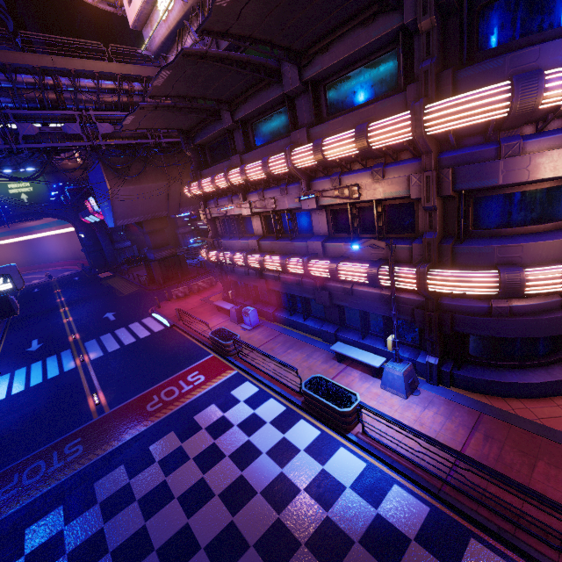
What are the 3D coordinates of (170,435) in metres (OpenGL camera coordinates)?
(-4.27, -6.01, -10.90)

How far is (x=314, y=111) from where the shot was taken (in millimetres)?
11133

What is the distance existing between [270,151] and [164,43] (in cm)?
934

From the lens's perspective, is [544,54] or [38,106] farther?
[38,106]

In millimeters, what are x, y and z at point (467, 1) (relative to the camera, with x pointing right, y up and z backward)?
(4599, 6893, -6926)

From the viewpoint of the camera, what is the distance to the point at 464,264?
28.9 ft

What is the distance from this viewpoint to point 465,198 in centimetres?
855

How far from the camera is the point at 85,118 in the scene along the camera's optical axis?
22203 mm

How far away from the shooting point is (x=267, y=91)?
485 inches

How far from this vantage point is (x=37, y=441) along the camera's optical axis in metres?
12.0

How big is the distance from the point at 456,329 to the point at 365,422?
441cm

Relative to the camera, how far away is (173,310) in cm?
2384

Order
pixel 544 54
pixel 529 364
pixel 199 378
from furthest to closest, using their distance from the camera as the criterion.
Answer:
1. pixel 199 378
2. pixel 529 364
3. pixel 544 54

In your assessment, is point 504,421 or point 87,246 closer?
point 504,421

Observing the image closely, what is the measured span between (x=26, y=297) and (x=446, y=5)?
54.4m

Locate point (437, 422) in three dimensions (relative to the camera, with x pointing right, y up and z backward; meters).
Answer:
(5.09, -4.61, -9.12)

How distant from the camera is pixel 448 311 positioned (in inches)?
382

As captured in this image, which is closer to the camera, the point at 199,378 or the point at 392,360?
the point at 392,360

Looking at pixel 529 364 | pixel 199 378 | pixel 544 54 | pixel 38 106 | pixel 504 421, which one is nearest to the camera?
pixel 544 54

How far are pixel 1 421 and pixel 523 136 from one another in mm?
23620

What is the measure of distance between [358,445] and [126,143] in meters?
27.7

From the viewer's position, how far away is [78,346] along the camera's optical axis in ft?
68.0

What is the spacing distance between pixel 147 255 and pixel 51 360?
698 inches
